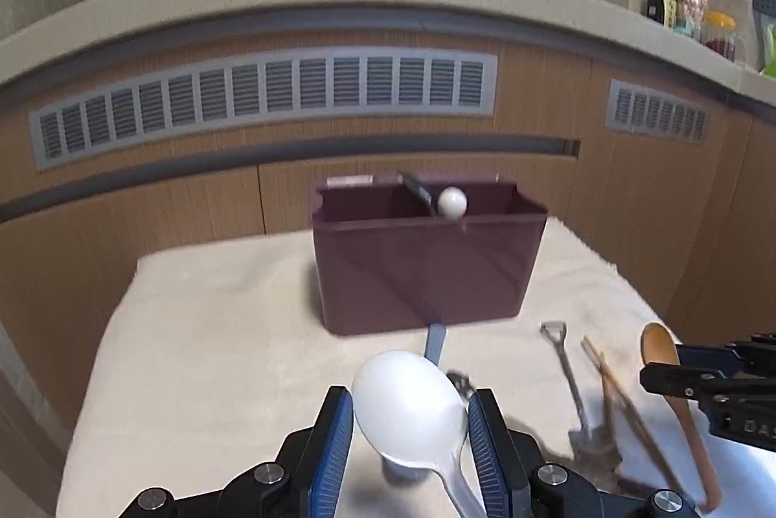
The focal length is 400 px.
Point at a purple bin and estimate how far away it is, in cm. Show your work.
Location: (427, 269)
Edges: (316, 258), (541, 242)
Apparent size = √((541 - 316)² + (258 - 242)²) = 226 px
True size ≈ 17.6 cm
Distance from the camera = focal length × true size / apparent size = 400 × 17.6 / 226 = 31.2 cm
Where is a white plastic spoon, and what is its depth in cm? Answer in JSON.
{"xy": [407, 424], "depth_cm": 12.0}
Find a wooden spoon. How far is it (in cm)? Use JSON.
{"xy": [660, 347], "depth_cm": 21.7}
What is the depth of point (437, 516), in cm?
20.3
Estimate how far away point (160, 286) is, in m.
0.372
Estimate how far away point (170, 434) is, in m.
0.232
